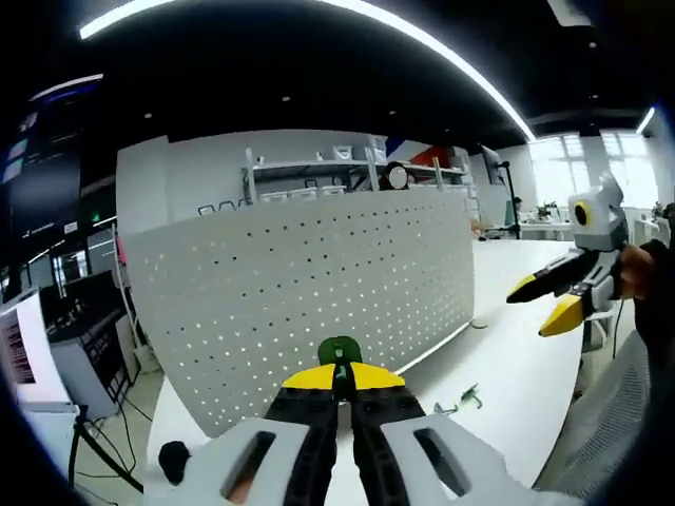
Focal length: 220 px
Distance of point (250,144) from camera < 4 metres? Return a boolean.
true
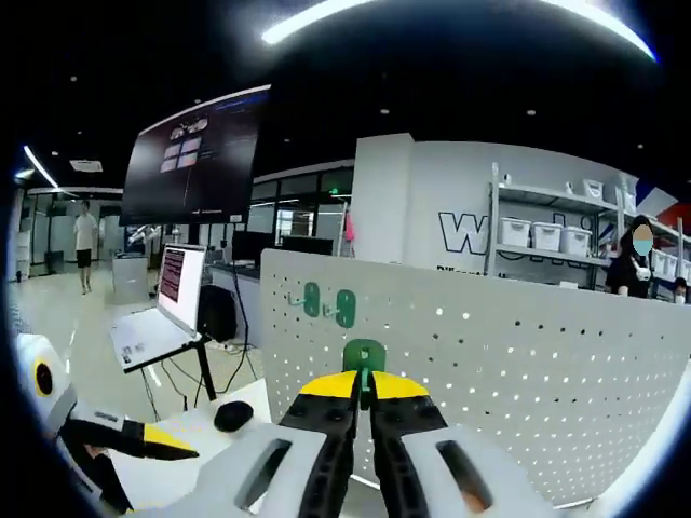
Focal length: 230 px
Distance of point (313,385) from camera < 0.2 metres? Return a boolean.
true
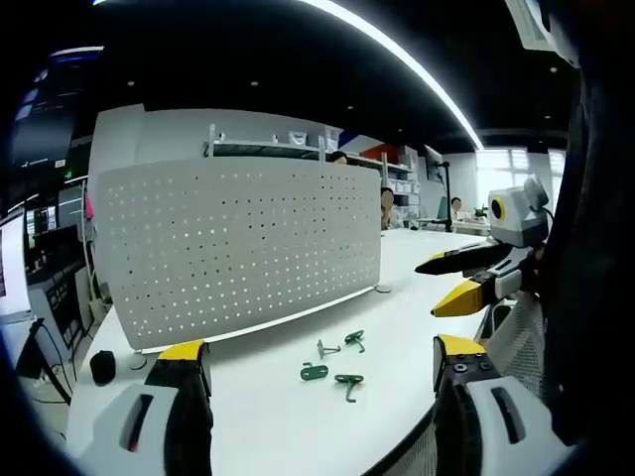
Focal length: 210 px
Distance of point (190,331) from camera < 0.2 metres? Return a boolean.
false
